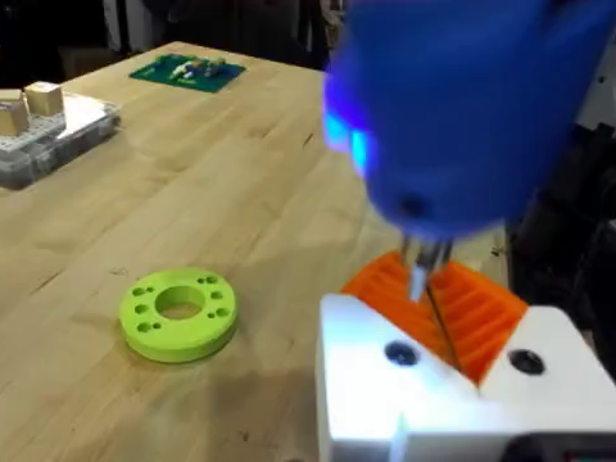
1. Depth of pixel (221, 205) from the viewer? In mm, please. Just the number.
543
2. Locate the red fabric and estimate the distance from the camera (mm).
Not in this picture
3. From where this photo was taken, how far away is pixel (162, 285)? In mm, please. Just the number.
387
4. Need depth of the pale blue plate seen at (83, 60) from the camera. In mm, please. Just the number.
Can't see any pale blue plate
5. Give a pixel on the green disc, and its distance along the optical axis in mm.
(179, 312), 390 millimeters
